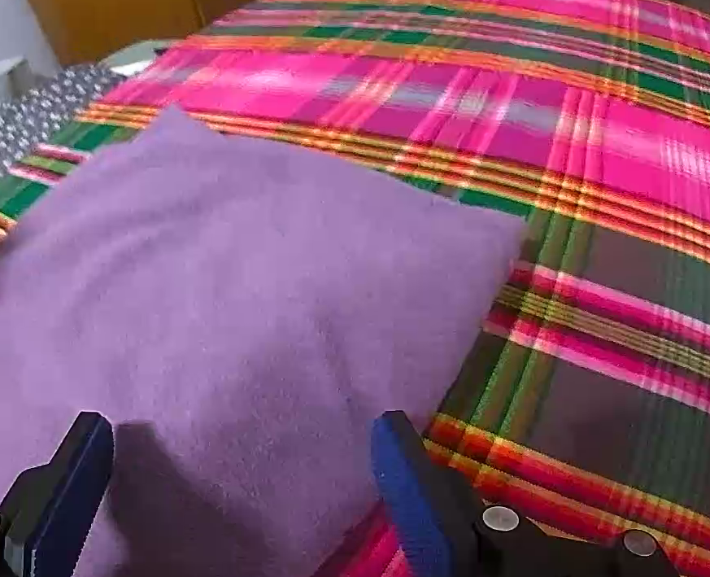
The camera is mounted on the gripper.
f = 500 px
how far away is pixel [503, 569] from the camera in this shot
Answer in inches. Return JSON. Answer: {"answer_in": 2.7}
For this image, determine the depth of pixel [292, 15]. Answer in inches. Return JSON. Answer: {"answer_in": 17.9}
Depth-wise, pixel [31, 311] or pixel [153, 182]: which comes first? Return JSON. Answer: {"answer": "pixel [31, 311]"}
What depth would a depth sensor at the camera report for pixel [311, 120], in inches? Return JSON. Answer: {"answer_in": 11.7}
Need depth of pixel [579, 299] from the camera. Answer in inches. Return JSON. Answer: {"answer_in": 7.2}
